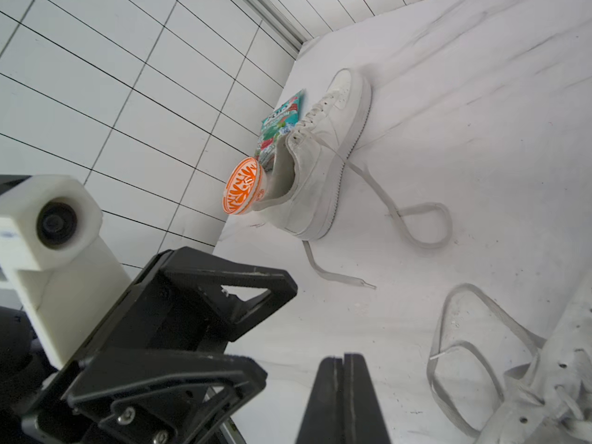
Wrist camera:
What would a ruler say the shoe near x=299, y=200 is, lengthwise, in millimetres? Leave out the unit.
267
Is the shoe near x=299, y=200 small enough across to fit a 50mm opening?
No
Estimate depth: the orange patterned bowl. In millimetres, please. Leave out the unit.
636
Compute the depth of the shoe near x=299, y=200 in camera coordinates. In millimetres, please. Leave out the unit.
444
